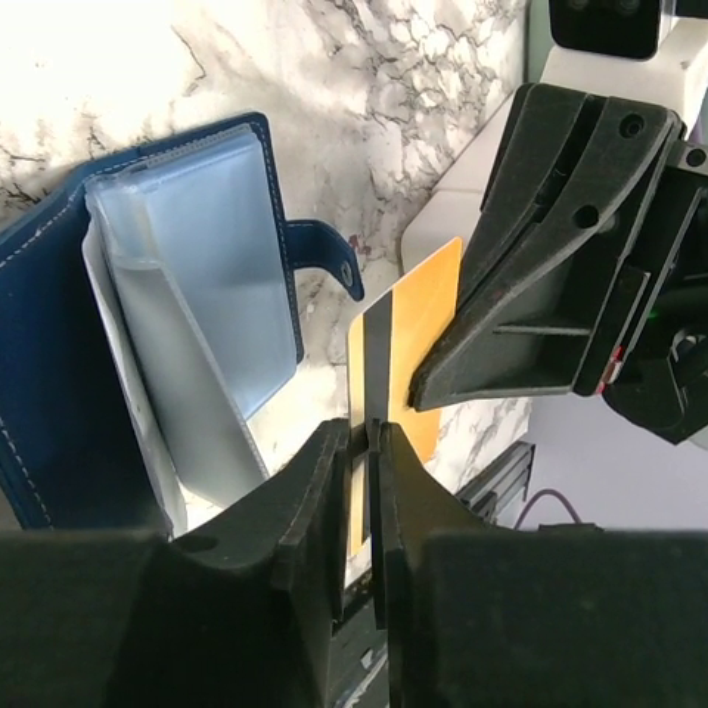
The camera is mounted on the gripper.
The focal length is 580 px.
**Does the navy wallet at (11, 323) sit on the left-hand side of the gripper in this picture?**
yes

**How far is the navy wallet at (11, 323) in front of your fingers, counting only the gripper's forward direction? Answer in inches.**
0.3

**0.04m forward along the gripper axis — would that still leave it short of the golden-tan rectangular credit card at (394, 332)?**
no

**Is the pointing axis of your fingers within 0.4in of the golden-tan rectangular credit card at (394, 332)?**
no

